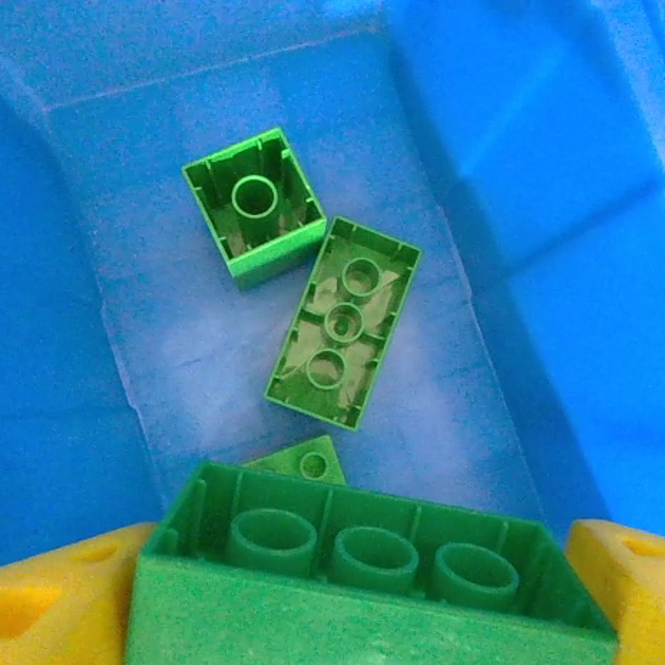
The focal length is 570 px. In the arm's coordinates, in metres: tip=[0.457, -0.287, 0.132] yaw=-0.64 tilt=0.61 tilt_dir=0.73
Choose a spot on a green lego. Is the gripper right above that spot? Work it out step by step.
Green lego: at (360, 586)
Where the gripper would land: (369, 552)
Offset right in the image ≈ -0.004 m
Offset up in the image ≈ 0.000 m
Image right, in the arm's axes = (cos(yaw), sin(yaw)) = (cos(-0.64), sin(-0.64)) = (0.802, -0.597)
Image up, in the arm's axes = (-sin(yaw), cos(yaw)) = (0.597, 0.802)
Move = offset right · image right + offset up · image up = -0.004 · (0.802, -0.597) + 0.000 · (0.597, 0.802) = (-0.003, 0.002) m
New position = tip + move = (0.457, -0.287) + (-0.003, 0.002) = (0.454, -0.285) m
Distance to move = √((-0.003)² + 0.002²) = 0.004 m
Lined up (within 0.02 m)? 0.004 < 0.02, so yes
